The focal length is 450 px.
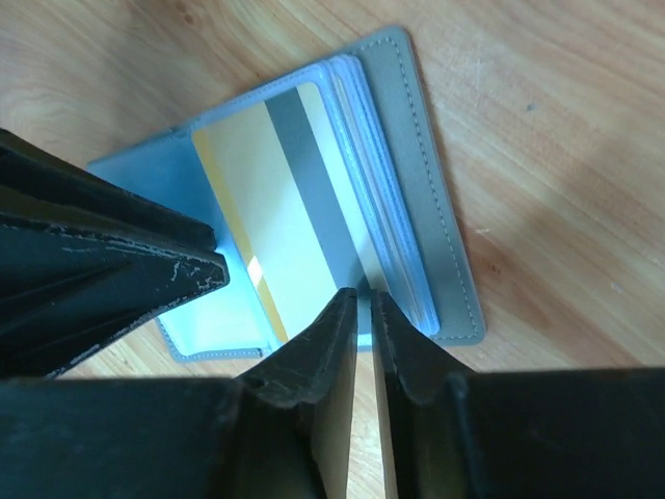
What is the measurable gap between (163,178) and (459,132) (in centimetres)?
12.0

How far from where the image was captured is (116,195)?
0.161 meters

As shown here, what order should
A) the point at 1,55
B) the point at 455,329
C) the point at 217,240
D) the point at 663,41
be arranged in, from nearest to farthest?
the point at 663,41, the point at 455,329, the point at 217,240, the point at 1,55

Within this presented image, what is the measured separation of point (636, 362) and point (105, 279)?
0.166m

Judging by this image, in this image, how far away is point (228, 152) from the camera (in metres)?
0.156

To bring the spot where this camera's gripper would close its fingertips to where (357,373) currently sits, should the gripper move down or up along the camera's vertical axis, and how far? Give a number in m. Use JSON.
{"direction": "down", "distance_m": 0.033}

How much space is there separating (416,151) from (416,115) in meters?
0.011

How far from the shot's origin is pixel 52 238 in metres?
0.133

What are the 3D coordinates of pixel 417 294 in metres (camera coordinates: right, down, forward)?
(0.029, 0.015, 0.149)

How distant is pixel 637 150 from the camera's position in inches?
4.29

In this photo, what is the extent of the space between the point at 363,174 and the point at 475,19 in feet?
0.177

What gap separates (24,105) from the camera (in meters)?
0.233

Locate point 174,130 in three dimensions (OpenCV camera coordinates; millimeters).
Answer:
(-63, -48, 184)

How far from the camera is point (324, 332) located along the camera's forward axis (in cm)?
10.3

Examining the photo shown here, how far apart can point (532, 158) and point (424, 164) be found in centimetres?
3.2

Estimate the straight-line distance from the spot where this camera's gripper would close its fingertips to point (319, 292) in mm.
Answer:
18

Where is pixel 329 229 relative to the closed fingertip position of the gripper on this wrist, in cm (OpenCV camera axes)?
(-0.7, -2.4, 0.2)

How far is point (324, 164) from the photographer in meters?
0.144

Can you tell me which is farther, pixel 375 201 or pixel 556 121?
pixel 375 201

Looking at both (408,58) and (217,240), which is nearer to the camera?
(408,58)

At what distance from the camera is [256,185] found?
15.7 cm

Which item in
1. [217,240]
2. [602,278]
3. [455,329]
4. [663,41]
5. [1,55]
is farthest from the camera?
[1,55]

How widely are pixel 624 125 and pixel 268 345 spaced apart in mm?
153

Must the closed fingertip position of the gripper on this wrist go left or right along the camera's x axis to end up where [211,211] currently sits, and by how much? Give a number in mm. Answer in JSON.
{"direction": "left", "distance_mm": 54}

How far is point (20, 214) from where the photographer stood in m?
0.122

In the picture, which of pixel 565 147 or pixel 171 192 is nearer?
pixel 565 147

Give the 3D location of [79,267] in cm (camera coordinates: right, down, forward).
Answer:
(-7.7, 0.6, 14.2)
